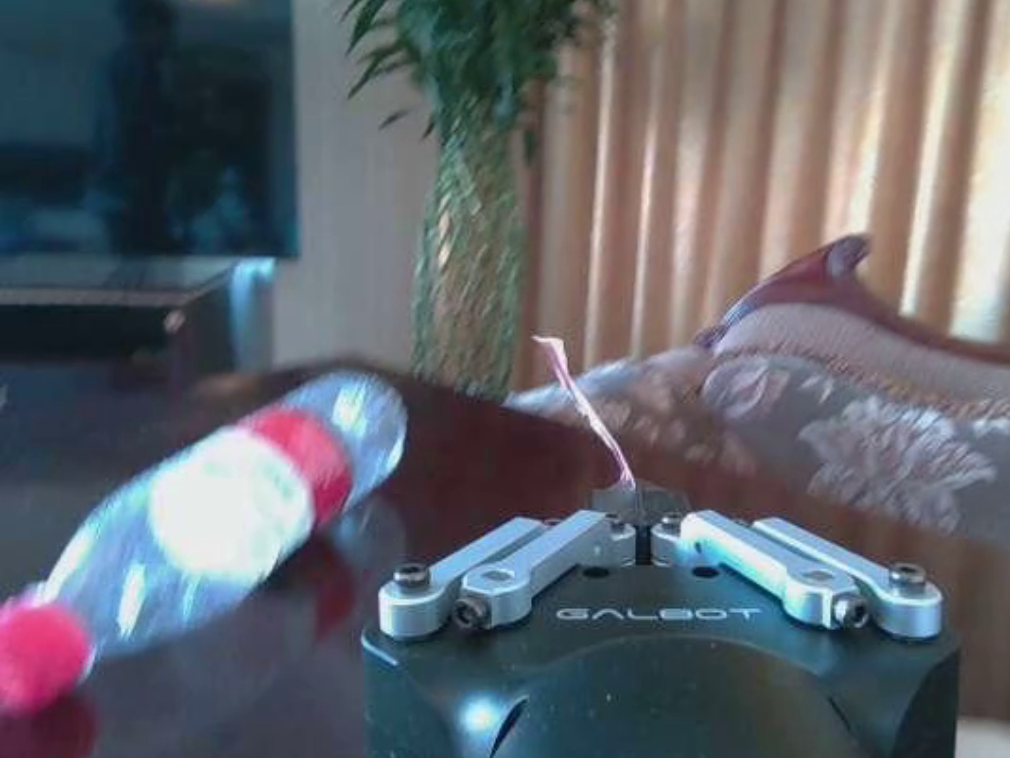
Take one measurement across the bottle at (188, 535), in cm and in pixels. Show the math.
True span: about 6.4 cm
Edges: (152, 470), (230, 608)
Apparent span = sqrt((230 - 152)^2 + (608 - 470)^2) = 159 px
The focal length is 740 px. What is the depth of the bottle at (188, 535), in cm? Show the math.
Depth = focal length * true span / apparent span = 740 * 6.4 / 159 = 29.8 cm
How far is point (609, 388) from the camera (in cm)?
144.0
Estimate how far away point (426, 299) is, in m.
2.05
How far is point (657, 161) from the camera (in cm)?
244.5
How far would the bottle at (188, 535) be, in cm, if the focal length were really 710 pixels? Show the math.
Depth = focal length * true span / apparent span = 710 * 6.4 / 159 = 28.6 cm
